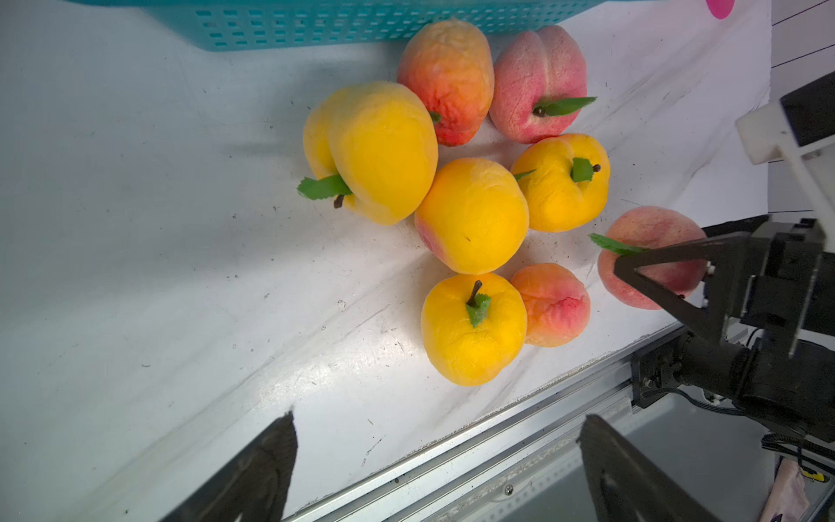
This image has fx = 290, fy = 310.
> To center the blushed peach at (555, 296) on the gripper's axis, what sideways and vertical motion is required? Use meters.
right: 0.096 m, down: 0.036 m
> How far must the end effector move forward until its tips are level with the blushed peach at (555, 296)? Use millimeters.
127 mm
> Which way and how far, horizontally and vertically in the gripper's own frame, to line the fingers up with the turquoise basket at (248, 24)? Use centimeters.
left: 9.5 cm, up: 12.3 cm
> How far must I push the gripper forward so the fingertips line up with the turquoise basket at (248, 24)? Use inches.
5.0 in
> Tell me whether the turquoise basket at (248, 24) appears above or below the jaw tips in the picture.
above
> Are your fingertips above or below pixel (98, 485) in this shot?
above
